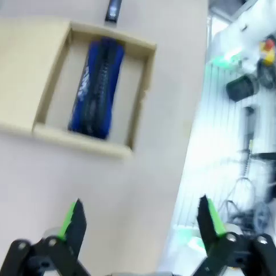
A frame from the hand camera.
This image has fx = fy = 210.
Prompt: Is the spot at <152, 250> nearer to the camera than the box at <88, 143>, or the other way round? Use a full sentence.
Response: Comparing the box at <88, 143> with the spot at <152, 250>, the nearer to the camera is the box at <88, 143>.

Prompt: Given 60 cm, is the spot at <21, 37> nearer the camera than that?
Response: yes

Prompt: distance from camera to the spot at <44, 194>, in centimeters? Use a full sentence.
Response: The camera sees the spot at <44, 194> at a depth of 39 cm.

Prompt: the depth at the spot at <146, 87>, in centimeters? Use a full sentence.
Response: From the viewpoint of this photo, the spot at <146, 87> is 40 cm away.

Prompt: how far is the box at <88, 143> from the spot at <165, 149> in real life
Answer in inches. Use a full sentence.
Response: Taking depth into account, the spot at <165, 149> and the box at <88, 143> are 8 in apart.

